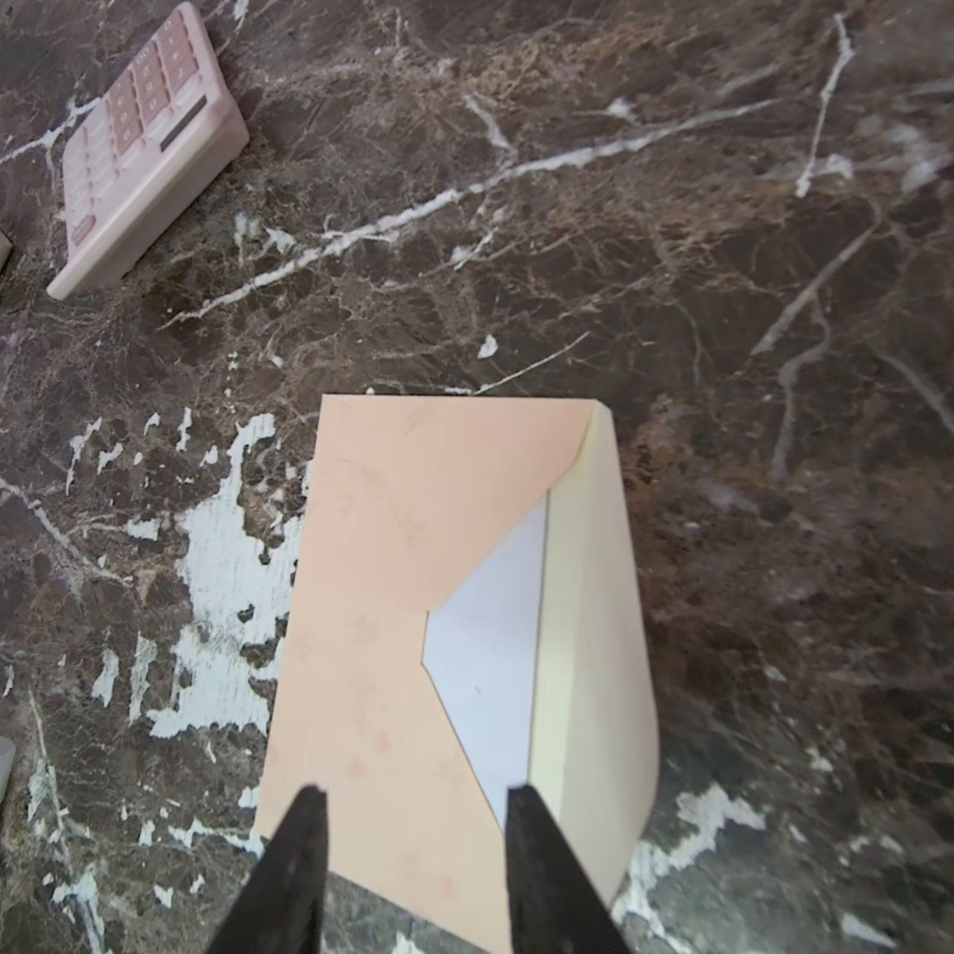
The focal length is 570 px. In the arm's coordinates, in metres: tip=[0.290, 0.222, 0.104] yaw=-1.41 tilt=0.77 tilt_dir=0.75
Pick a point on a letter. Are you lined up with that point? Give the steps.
Letter: at (492, 641)
Where the gripper would land, going straight down: (554, 662)
Error right in the picture ≈ -0.021 m
Error up in the picture ≈ 0.004 m
Picture right, in the arm's axes = (cos(yaw), sin(yaw)) = (cos(-1.41), sin(-1.41)) = (0.160, -0.987)
Picture up, in the arm's axes = (-sin(yaw), cos(yaw)) = (0.987, 0.160)
Move = error right × picture right + error up × picture up = -0.021 × (0.160, -0.987) + 0.004 × (0.987, 0.160) = (0.001, 0.021) m
Target = tip + move = (0.290, 0.222) + (0.001, 0.021) = (0.291, 0.243) m
Distance to move = √(0.001² + 0.021²) = 0.021 m
Lined up (within 0.02 m)? 0.021 ≥ 0.02, so no
